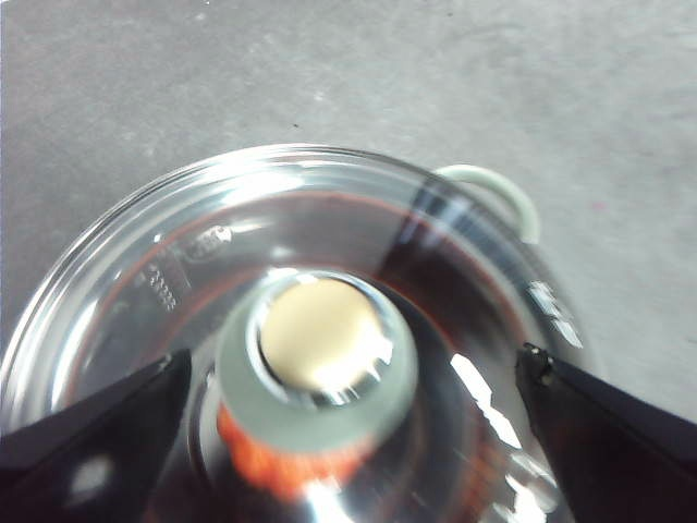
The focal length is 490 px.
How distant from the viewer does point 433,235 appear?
0.26 m

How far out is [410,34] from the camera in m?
0.51

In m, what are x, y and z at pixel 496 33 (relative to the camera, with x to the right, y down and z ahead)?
(0.148, -0.243, 0.527)

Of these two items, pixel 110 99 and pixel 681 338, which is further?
pixel 110 99

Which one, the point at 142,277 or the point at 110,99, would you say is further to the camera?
the point at 110,99

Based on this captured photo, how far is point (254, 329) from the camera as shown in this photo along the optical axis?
160mm

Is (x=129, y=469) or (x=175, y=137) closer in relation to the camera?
(x=129, y=469)

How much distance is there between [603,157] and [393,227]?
298mm

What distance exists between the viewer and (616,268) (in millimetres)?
410

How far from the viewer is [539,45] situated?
52.5 centimetres

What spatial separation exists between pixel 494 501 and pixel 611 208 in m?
0.31

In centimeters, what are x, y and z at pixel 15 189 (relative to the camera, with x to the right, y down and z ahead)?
(-26.7, -5.7, 38.9)

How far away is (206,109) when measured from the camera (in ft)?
1.44

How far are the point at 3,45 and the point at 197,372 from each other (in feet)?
1.30

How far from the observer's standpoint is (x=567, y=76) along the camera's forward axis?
507mm

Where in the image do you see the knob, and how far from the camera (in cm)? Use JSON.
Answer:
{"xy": [321, 339], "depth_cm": 16.0}

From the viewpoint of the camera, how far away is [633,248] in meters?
0.42

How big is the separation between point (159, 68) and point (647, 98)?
47.8 centimetres
